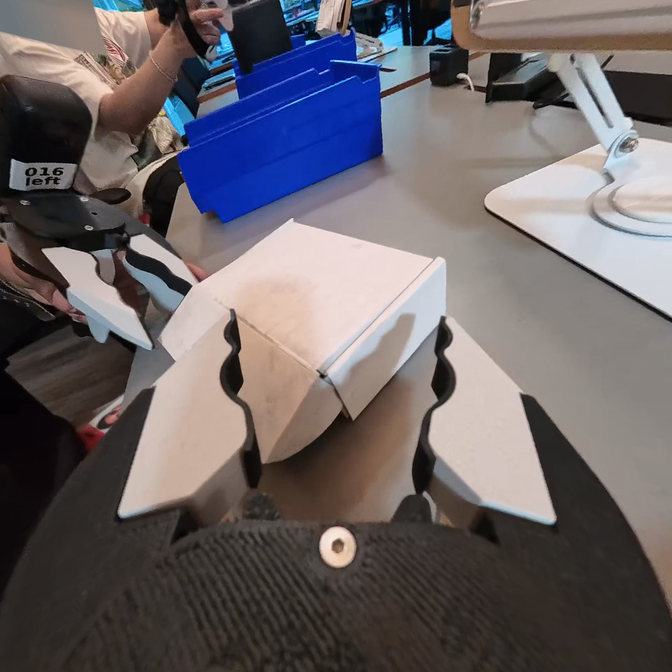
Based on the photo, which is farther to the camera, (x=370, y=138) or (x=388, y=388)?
(x=370, y=138)

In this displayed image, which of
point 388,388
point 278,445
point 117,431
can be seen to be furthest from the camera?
point 388,388

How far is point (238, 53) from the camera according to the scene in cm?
85.8

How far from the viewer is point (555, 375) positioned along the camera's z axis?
0.17 m

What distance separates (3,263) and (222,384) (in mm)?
326

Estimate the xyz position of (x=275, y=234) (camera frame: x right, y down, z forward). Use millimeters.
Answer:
(-52, -88, 264)

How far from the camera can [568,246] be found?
0.749ft

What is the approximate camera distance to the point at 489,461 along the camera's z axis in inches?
2.63

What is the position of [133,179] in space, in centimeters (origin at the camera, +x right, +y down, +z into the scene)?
(-64.6, -49.9, 98.1)

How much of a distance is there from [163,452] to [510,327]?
208mm

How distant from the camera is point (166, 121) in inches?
43.49

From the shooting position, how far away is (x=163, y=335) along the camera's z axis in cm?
23.3

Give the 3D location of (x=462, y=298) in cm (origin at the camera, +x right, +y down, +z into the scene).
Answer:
(9.7, -2.9, 23.0)

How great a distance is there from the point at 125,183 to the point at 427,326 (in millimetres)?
1205

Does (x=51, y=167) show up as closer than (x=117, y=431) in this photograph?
No

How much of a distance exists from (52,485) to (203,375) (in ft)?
1.05

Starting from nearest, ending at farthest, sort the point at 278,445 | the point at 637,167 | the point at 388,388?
the point at 278,445
the point at 388,388
the point at 637,167

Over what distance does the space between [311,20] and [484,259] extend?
500.6 cm

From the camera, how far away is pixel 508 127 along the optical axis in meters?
0.40

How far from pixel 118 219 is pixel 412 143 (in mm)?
405

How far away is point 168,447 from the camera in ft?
0.23

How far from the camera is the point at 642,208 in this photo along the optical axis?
0.22 metres

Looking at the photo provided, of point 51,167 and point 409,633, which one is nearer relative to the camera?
point 409,633
